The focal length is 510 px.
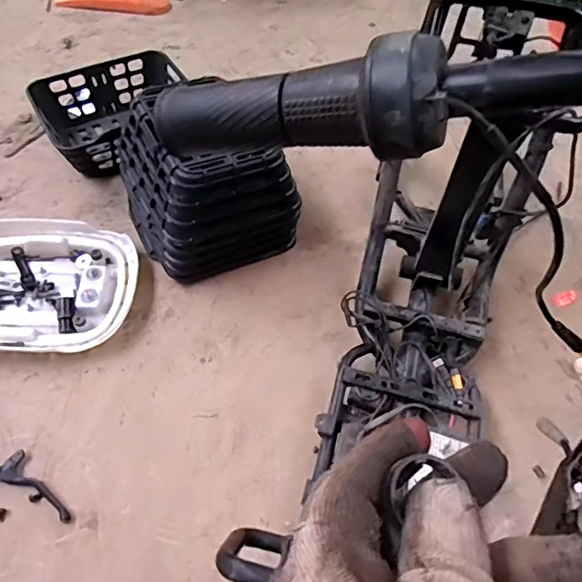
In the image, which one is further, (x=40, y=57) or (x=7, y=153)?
(x=40, y=57)

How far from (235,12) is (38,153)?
0.844 metres

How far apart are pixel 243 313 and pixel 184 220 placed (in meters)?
0.200

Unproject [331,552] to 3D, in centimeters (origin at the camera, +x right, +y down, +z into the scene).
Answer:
(1.2, 7.6, 15.1)

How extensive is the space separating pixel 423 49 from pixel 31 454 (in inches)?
31.10

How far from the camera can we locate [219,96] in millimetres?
246

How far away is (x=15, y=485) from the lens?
2.400 feet

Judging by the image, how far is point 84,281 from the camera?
922 mm

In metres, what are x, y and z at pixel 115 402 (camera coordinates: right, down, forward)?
(-0.282, 0.179, 0.819)

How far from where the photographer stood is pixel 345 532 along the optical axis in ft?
0.515

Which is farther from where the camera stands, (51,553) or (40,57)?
(40,57)

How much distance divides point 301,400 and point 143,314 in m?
0.324

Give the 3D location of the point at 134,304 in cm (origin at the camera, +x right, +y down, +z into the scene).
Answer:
(-28.4, 2.4, 92.3)

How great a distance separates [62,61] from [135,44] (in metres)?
0.213

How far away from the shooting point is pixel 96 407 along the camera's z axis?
0.813 m

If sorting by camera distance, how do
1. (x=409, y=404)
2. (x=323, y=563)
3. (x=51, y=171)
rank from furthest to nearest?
(x=51, y=171) > (x=409, y=404) > (x=323, y=563)

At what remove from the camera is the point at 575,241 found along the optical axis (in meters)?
1.117

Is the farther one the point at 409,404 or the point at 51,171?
the point at 51,171

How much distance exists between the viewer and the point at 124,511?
0.722 m

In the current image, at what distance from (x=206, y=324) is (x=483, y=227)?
0.518 meters

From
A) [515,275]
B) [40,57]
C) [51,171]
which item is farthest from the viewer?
[40,57]

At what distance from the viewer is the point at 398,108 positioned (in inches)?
8.03

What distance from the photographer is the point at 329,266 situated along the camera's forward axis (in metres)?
1.008
